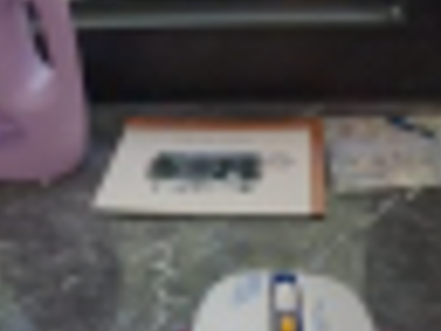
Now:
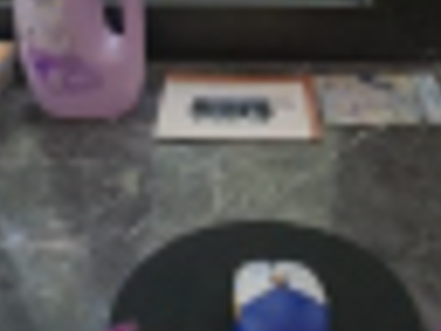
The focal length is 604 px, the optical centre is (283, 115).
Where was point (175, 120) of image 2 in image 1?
[127, 185]
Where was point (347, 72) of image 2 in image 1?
[372, 113]
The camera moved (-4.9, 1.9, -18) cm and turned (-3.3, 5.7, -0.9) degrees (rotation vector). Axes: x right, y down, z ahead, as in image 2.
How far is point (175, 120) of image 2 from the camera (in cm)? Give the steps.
Match in image 1: (127, 185)
Lens distortion: too large to triangulate
Estimated depth ≈ 59.6 cm
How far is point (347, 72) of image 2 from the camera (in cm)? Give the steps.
Match in image 1: (372, 113)
Lens distortion: small
Corrected for the turn = (372, 113) rotated by (3.3, -5.7, 0.9) degrees = (312, 79)
Parallax in x = 312 - 347 = -35 px
Pixels from centre = 312 - 283 = 29 px
Depth = (focal length * move right - pixels from centre * move ahead) / parallax = (604 * (-4.9) - 29 * (-18)) / (-35) = (-2959.6 - (-522)) / (-35) = -2437.6 / (-35) = 69.6 cm
